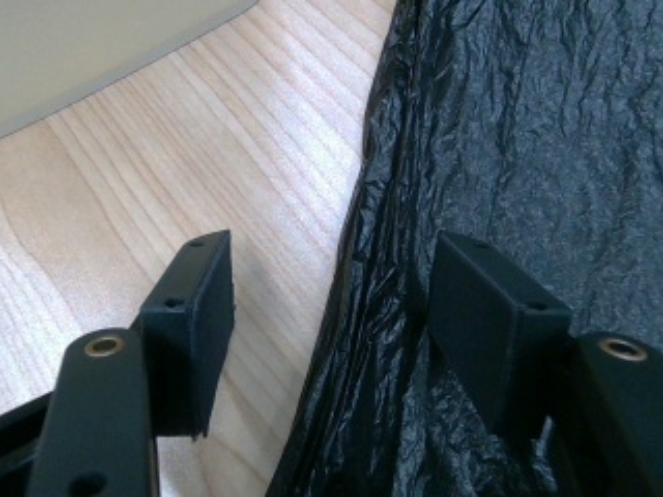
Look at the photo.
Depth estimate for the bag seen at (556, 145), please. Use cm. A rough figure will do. Roughly 13 cm
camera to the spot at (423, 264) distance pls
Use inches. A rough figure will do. Roughly 4 in
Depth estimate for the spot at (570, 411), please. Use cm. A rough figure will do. Roughly 7 cm
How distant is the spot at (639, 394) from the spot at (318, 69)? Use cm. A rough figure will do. Roughly 11 cm
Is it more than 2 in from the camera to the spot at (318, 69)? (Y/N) Y
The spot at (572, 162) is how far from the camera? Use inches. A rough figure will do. Roughly 5 in
